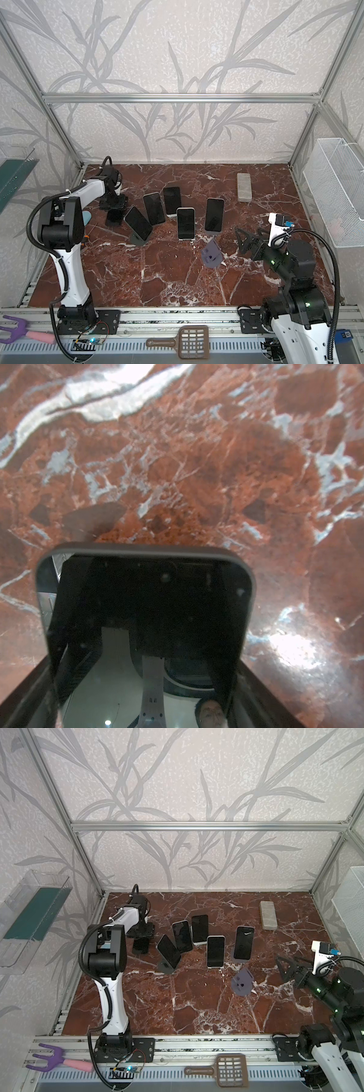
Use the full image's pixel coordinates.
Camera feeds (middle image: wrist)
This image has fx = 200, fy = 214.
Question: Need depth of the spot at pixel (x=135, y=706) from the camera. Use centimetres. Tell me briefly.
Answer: Around 8.8 centimeters.

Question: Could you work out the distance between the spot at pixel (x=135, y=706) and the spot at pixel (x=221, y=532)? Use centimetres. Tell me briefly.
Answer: I get 8.0 centimeters.

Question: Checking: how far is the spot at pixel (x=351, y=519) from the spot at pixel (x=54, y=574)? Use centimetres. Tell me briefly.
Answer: 12.0 centimeters or so.

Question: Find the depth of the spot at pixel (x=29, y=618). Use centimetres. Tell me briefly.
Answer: 8.7 centimeters or so.

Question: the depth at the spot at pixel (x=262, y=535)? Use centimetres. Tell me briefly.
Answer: 9.0 centimeters.

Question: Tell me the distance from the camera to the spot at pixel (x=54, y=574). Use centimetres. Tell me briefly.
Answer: About 7.9 centimeters.

